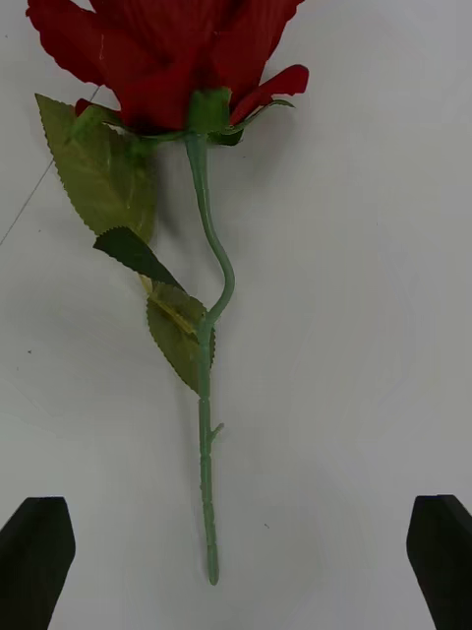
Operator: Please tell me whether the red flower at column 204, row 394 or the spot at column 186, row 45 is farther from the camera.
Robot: the red flower at column 204, row 394
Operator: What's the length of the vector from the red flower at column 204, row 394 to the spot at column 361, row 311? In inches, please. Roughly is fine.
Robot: 3 in
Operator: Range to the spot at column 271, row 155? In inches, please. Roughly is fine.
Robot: 7 in
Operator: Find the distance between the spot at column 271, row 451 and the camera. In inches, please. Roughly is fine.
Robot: 8 in
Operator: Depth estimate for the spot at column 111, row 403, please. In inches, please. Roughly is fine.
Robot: 8 in
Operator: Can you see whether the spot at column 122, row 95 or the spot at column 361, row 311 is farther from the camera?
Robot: the spot at column 361, row 311
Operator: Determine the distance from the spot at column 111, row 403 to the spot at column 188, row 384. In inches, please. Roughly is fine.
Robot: 2 in
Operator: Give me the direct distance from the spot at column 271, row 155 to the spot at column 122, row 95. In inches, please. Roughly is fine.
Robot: 3 in
